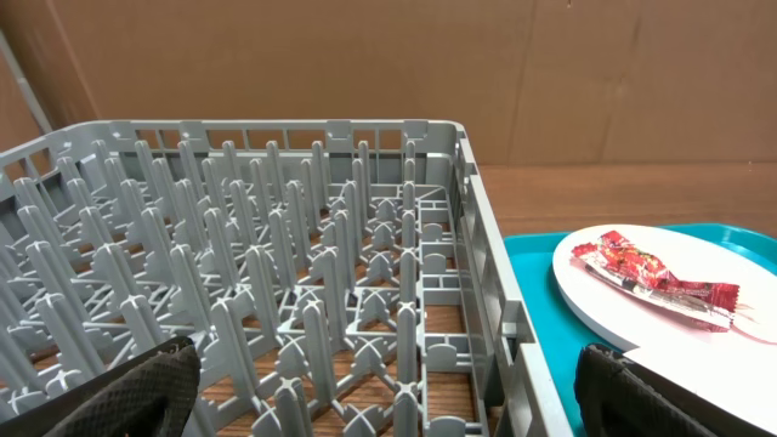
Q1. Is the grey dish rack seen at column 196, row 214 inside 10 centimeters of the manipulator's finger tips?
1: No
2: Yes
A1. 1

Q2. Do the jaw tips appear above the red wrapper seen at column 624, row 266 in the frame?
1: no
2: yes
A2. 1

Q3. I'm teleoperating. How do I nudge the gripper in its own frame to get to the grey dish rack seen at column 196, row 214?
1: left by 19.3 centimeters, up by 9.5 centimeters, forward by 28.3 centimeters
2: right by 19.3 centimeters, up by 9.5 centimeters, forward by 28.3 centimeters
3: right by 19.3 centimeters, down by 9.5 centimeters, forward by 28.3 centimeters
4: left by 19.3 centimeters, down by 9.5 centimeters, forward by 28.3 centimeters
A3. 4

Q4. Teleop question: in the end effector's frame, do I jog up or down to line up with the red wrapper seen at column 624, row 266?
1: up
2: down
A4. 2

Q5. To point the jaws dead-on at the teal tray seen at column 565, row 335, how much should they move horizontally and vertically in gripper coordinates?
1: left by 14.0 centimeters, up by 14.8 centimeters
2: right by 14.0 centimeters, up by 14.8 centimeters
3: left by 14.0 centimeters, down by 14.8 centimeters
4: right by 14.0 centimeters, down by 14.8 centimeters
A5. 4

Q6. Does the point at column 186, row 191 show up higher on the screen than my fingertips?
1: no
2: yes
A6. 2

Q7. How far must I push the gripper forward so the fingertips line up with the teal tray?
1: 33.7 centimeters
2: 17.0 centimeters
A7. 2

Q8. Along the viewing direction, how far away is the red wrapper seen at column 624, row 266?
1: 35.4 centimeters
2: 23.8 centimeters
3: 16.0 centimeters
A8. 1

